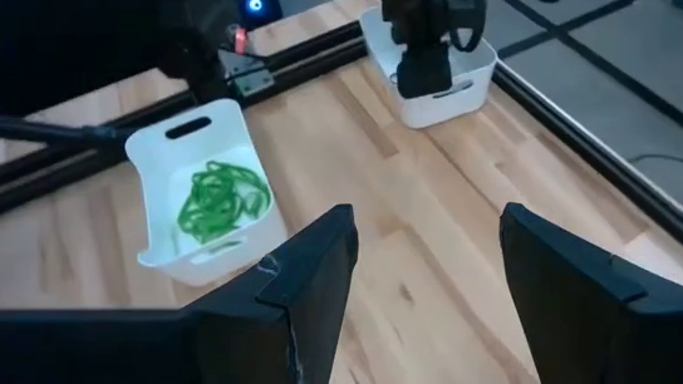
Question: Could you tell me the width of the white basket at (x=167, y=158) in metres? Just the number.
Answer: 0.138

